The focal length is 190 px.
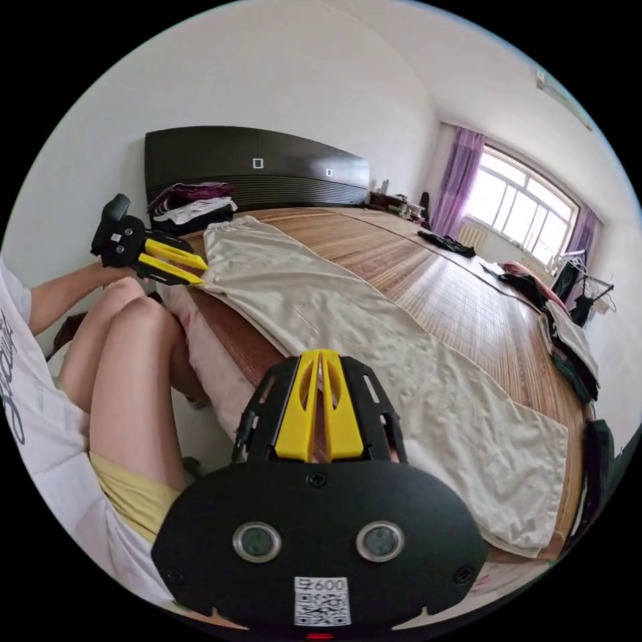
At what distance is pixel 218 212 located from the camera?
1172mm

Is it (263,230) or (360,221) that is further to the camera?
(360,221)

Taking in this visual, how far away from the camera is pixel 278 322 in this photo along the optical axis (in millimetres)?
555

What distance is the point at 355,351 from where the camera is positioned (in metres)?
0.512

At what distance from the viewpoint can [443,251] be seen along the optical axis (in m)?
1.599

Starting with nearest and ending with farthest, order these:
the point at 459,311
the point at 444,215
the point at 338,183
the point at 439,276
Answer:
the point at 459,311, the point at 439,276, the point at 338,183, the point at 444,215

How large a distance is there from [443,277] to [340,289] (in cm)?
84.8

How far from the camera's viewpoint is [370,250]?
1187mm

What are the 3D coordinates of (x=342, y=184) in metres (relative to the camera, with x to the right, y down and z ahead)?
(0.452, -2.527, 2.735)

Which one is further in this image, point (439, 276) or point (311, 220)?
point (311, 220)

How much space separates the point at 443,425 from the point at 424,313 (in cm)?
49.1

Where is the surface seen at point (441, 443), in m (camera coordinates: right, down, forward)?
(0.277, 0.256, 0.322)

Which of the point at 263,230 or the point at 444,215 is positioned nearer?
the point at 263,230

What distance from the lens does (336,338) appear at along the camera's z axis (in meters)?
0.538

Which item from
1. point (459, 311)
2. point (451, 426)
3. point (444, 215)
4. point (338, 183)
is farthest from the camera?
point (444, 215)

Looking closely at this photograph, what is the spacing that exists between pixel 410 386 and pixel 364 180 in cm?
413.6

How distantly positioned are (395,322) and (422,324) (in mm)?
124

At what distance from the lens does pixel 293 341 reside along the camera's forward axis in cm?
50.7

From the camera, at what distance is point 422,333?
0.597m

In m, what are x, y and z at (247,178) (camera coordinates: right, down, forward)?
(-0.816, -1.747, 1.698)

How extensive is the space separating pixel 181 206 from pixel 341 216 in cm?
159.7

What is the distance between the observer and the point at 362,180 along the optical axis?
119.11 inches

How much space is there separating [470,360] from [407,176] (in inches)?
234.01
